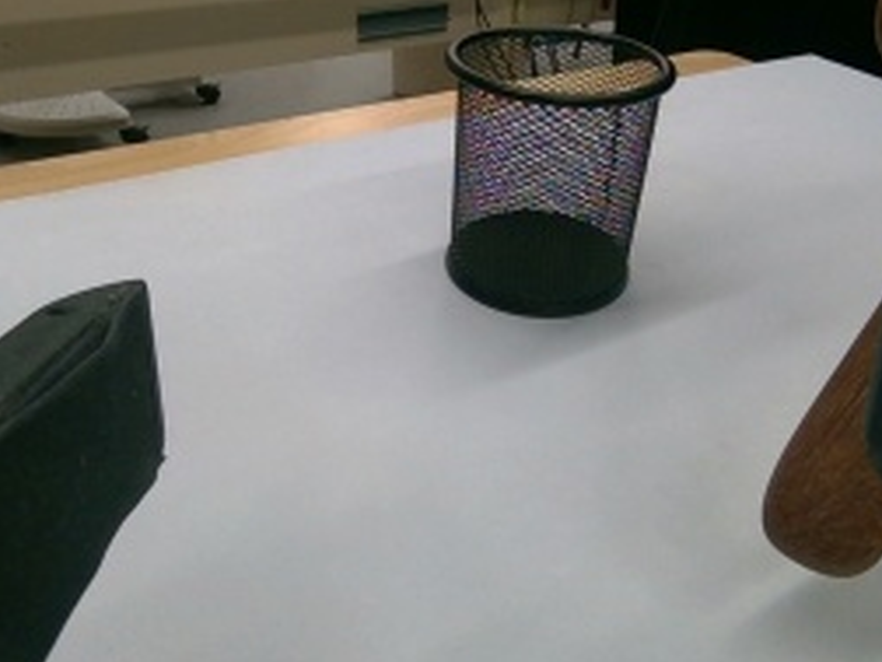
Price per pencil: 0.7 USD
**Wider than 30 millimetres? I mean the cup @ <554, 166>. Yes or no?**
yes

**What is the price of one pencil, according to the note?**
0.7 USD

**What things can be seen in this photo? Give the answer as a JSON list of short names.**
["mesh pen holder", "table with a white top", "brown wooden object with a rounded end", "dark gripper finger", "base with small wheels"]

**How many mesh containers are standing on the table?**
One

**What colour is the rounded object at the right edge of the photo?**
Brown

